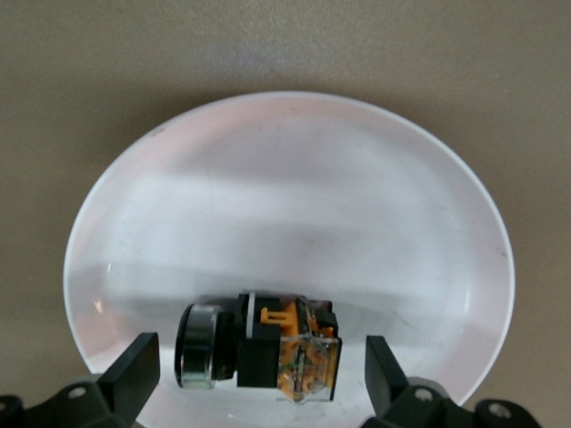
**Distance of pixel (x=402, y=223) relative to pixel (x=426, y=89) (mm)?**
I'd say 54 mm.

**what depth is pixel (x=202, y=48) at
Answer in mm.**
The camera is 130 mm from pixel (x=202, y=48).

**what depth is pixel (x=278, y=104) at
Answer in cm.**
It's about 12.0 cm away.

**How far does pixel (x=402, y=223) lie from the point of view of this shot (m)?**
Somewhere near 0.149 m.

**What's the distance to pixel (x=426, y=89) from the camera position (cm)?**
Approximately 13.3 cm.

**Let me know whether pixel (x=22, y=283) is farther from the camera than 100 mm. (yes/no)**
Yes

